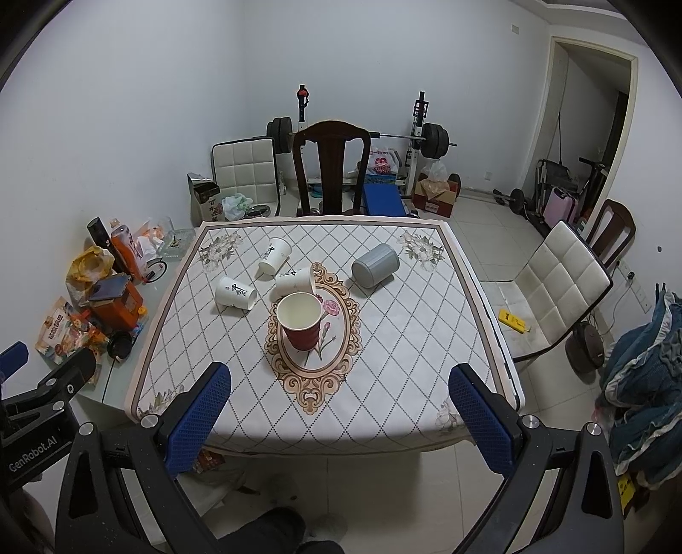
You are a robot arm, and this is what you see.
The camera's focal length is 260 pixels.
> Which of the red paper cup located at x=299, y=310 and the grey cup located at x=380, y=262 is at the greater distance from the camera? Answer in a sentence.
Depth comparison of the red paper cup located at x=299, y=310 and the grey cup located at x=380, y=262: the farther is the grey cup.
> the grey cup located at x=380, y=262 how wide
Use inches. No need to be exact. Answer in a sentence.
To grasp the grey cup located at x=380, y=262, the gripper must open about 3 inches.
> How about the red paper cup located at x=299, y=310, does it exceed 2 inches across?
yes
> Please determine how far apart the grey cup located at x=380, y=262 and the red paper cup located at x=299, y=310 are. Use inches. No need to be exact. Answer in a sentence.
Measured point to point, the grey cup located at x=380, y=262 and the red paper cup located at x=299, y=310 are 10 inches apart.
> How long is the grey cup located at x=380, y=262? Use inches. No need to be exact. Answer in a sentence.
The estimate for the length of the grey cup located at x=380, y=262 is 5 inches.
